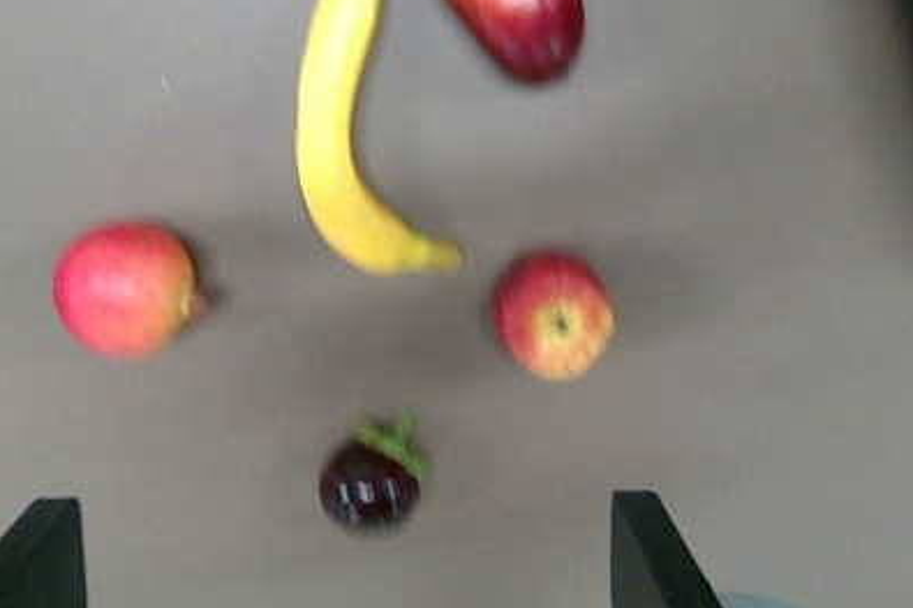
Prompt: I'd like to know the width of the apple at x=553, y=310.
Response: 71 millimetres

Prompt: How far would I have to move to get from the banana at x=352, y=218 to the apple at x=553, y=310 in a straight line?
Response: 125 millimetres

